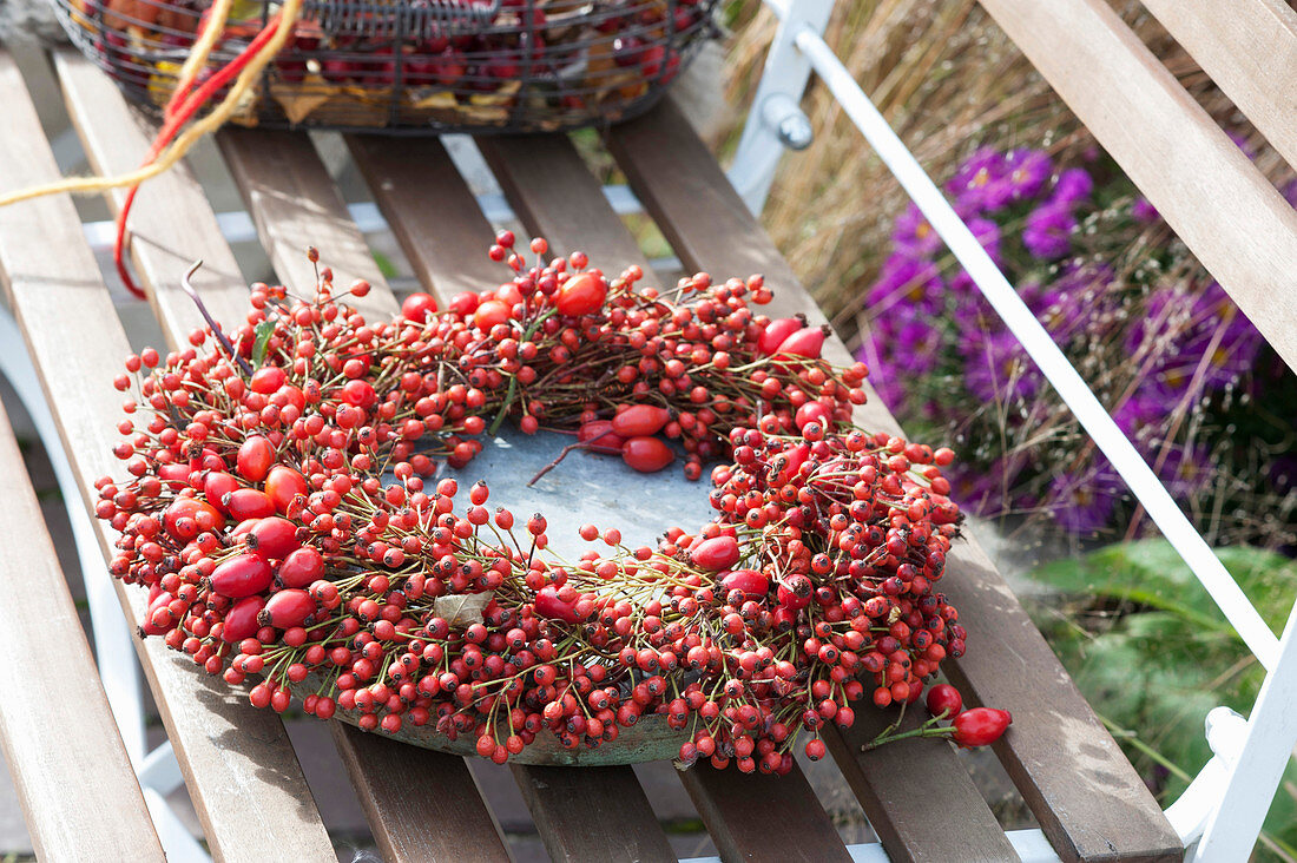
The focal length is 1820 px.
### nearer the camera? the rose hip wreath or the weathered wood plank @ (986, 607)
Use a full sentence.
Of the weathered wood plank @ (986, 607) and the rose hip wreath, the one nearer the lens is the rose hip wreath.

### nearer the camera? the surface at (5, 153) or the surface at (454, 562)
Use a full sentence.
Of the surface at (454, 562) and the surface at (5, 153), the one nearer the lens is the surface at (454, 562).

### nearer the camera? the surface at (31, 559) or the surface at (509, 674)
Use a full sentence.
Of the surface at (509, 674) and the surface at (31, 559), the one nearer the lens is the surface at (509, 674).

